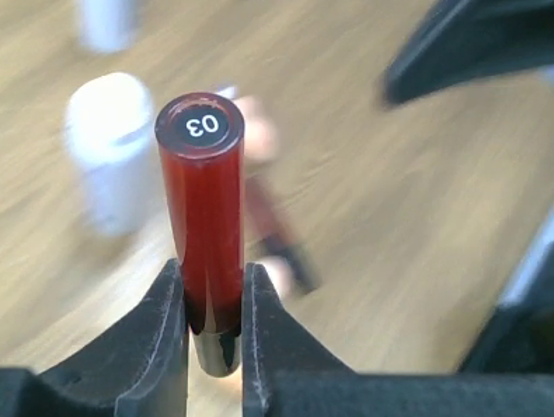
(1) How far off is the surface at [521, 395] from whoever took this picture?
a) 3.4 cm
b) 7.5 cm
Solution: a
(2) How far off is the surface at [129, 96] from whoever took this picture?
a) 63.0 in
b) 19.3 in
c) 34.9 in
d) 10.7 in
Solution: d
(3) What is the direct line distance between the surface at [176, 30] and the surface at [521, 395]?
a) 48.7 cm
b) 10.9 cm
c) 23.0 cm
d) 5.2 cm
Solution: a
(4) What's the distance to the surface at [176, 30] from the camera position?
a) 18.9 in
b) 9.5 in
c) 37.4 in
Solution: a
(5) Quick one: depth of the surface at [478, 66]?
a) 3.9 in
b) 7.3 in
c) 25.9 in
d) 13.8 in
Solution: b
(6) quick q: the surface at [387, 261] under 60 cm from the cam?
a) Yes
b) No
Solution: a
